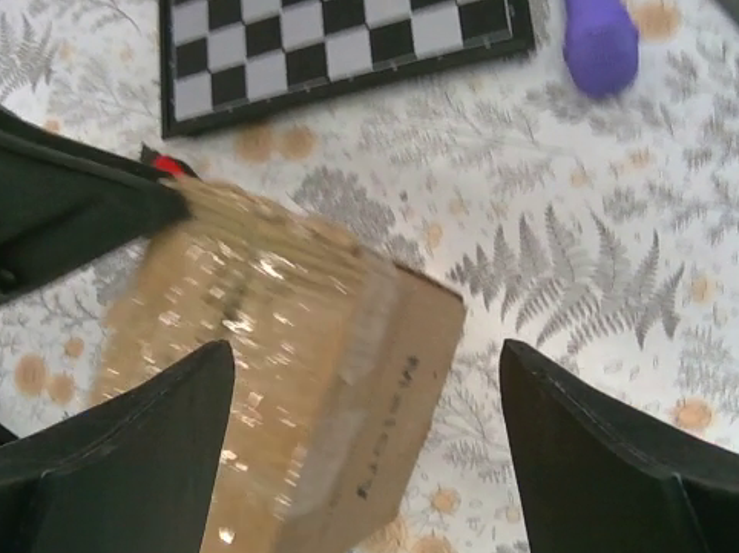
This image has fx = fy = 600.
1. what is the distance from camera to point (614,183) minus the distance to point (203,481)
289mm
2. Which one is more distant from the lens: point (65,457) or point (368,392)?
Point (368,392)
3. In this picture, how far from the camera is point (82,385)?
538mm
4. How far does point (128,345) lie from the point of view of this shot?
263mm
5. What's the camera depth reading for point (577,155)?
424mm
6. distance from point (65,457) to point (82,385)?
516mm
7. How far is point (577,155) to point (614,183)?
32mm
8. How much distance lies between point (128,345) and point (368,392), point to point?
109mm
